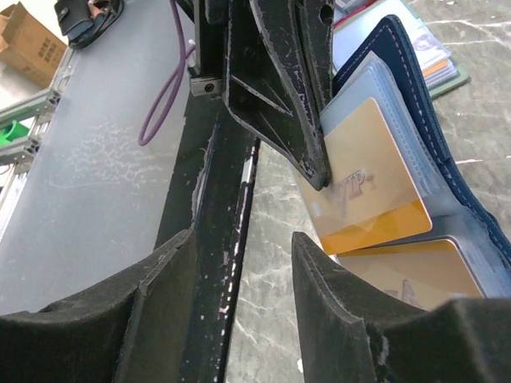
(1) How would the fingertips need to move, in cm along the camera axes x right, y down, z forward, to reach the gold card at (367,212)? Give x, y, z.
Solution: (5.4, -1.1, 1.1)
